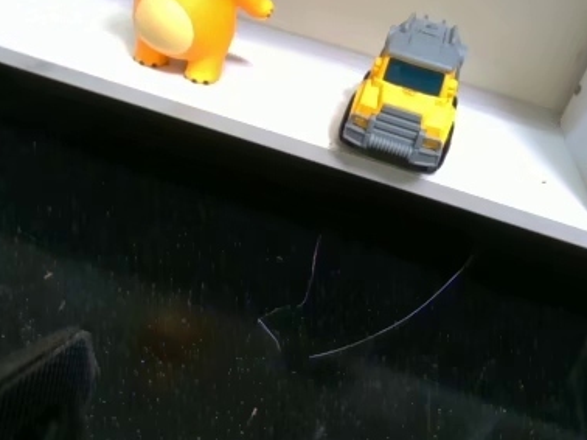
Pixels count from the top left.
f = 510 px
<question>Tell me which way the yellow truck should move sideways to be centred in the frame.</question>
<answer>left</answer>
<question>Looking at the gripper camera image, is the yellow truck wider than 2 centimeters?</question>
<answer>yes</answer>
